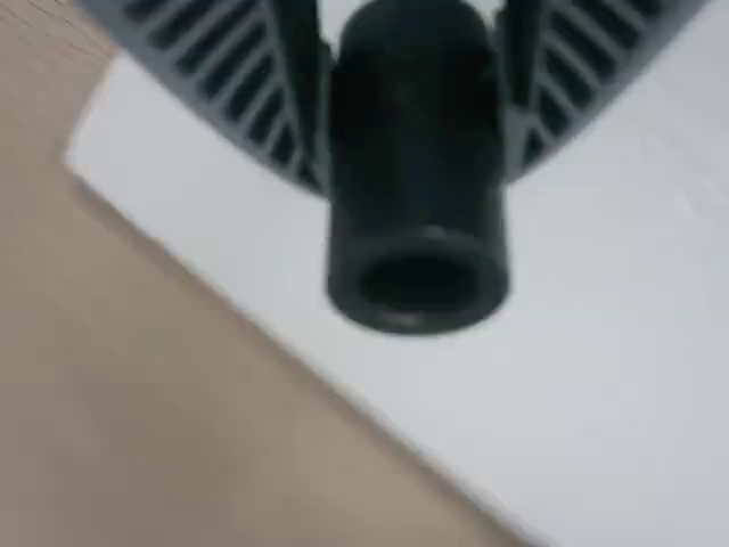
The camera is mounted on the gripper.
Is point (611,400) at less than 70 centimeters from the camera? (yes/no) yes
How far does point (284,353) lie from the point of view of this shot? around 29.1 centimeters
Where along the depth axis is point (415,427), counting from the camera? around 30.6 centimeters
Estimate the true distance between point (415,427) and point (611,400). around 13.1 centimeters
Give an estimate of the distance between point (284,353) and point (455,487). around 12.9 centimeters
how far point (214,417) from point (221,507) around 4.7 centimeters
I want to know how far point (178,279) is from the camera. around 27.9 centimeters
